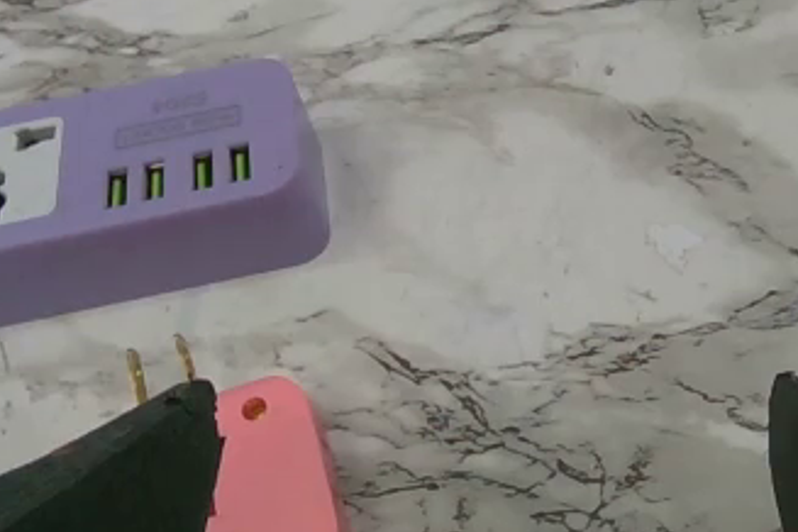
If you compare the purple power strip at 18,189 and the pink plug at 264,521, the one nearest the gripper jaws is the pink plug.
